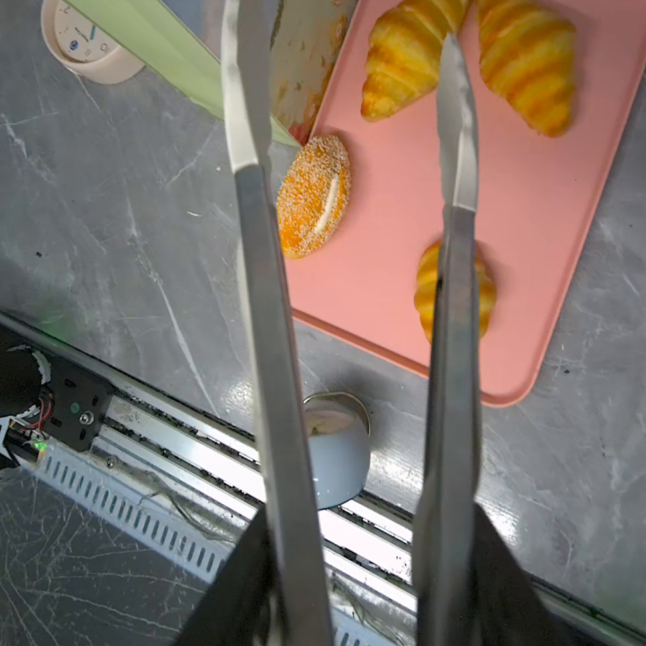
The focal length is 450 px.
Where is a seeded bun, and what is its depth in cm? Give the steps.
Position in the image: (315, 195)
Edges: (282, 182), (344, 212)
Size in pixels = sqrt((344 - 282)^2 + (212 - 182)^2) = 69 px
Physical size: about 5.9 cm
Distance from the camera = focal length * physical size / size in pixels = 450 * 5.9 / 69 = 38.5 cm
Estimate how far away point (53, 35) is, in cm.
49.1
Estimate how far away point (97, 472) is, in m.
0.464
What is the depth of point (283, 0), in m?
0.337
